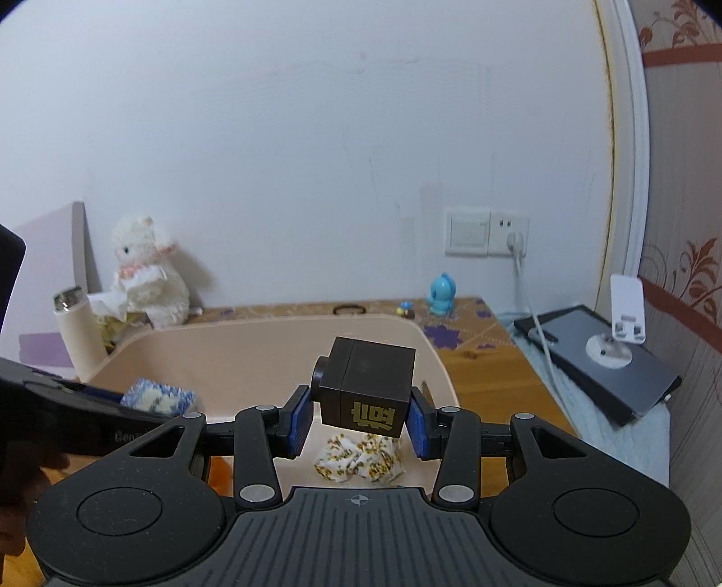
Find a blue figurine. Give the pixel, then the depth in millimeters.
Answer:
(441, 294), 572 millimeters

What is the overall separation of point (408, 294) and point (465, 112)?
1.225 feet

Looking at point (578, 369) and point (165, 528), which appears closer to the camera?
point (165, 528)

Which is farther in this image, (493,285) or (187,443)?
(493,285)

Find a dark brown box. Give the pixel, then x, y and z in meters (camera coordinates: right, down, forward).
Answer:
(368, 389), at (0.004, 0.027, 0.127)

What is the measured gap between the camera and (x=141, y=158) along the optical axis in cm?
52.8

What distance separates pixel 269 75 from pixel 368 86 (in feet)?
0.592

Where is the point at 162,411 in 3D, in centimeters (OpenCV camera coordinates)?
(-13.2, 6.4, 19.4)

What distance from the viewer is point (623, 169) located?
0.513 meters

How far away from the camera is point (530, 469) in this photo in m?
0.062

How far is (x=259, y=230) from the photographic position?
607mm

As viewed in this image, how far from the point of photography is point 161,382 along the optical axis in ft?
1.087

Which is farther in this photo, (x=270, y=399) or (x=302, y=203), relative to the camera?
(x=302, y=203)

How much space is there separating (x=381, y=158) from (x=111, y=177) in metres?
0.575

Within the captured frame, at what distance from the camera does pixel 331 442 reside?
1.011 ft

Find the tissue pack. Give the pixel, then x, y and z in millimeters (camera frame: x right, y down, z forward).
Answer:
[158,398], at (-141, 57, 203)

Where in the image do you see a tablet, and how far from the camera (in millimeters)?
(602,388), 424 millimeters

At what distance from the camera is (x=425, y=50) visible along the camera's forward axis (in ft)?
1.500

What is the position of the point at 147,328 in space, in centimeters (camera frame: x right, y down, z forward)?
(-37.6, 2.1, 51.7)

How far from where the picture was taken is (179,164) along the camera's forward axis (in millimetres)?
542

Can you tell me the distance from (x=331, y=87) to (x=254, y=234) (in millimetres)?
310
